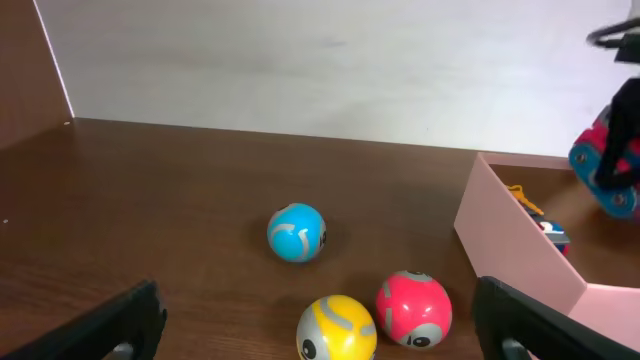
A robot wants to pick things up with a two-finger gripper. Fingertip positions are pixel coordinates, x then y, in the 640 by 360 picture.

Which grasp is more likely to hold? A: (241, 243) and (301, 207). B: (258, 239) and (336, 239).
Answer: B

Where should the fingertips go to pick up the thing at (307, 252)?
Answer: [[258, 238], [336, 237]]

